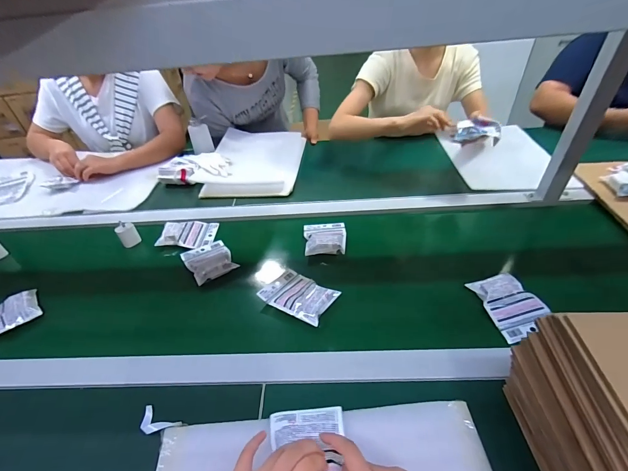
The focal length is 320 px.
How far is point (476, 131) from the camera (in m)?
0.742
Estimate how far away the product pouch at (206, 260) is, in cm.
71.9
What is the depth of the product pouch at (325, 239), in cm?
74.7
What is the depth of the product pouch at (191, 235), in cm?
79.7
